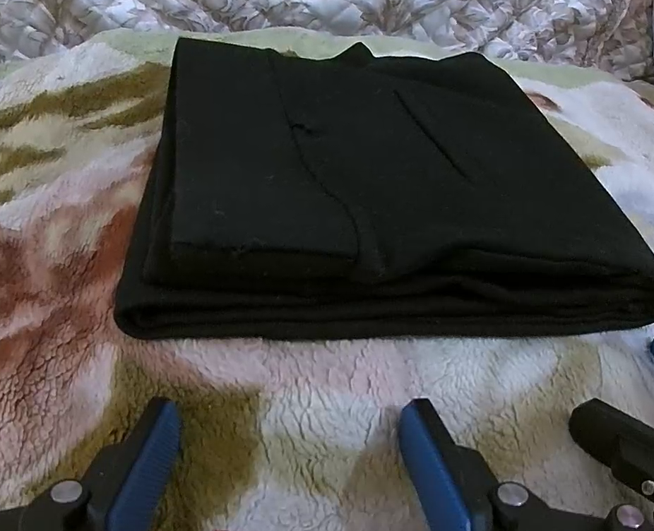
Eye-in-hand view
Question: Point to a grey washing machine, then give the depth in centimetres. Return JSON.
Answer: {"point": null, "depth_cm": null}

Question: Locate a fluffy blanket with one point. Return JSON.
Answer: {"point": [11, 267]}

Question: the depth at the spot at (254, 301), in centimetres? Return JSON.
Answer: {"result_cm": 12}

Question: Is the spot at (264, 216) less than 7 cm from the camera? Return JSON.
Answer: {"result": false}

